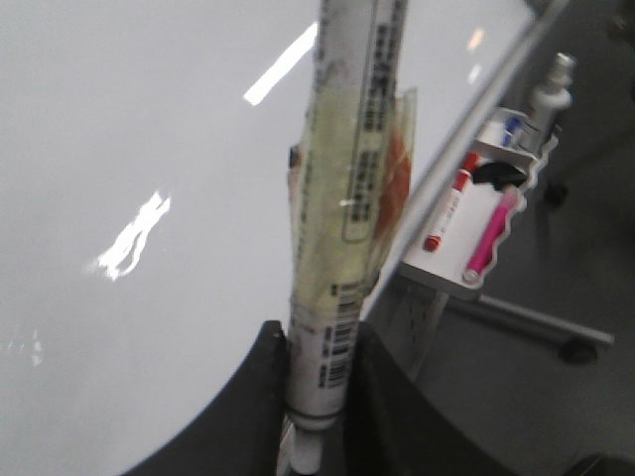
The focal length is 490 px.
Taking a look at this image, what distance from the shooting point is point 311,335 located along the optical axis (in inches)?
3.52

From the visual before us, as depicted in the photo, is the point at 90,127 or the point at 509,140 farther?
the point at 509,140

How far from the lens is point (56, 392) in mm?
198

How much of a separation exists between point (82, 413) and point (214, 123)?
0.15 m

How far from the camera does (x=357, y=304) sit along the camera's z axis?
0.09 meters

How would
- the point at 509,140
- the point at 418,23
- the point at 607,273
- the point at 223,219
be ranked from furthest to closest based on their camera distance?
1. the point at 607,273
2. the point at 509,140
3. the point at 418,23
4. the point at 223,219

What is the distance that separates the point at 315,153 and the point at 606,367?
3.994ft

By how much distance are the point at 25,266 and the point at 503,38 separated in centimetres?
40.8

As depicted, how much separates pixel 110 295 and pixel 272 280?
0.08 metres

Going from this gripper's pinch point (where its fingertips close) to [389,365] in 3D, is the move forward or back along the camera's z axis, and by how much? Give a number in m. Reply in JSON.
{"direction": "back", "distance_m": 0.021}

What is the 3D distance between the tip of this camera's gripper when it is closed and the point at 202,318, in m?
0.14

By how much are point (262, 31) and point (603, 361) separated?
43.58 inches

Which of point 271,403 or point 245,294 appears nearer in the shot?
point 271,403

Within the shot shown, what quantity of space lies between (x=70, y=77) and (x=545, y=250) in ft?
4.16

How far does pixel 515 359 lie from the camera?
1.10 m

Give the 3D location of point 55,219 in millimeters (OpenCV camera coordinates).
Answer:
(-111, 1, 209)

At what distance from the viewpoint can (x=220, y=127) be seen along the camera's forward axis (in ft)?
0.86

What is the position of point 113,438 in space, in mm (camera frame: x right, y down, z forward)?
(-86, 93, 207)

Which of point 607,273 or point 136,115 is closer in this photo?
point 136,115

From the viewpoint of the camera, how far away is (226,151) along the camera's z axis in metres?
0.26

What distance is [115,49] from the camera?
0.772ft

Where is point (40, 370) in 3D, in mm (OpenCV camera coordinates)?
(-110, 60, 196)

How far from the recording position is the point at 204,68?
0.26 m

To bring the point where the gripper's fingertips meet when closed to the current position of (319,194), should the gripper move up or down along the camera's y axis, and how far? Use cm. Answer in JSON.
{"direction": "up", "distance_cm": 3.7}

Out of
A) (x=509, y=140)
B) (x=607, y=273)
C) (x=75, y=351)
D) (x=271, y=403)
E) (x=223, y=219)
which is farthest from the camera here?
(x=607, y=273)

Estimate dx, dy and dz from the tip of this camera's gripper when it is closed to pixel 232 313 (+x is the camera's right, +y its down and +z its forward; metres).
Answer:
(-0.043, 0.015, 0.132)

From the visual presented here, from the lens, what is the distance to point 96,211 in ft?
0.72
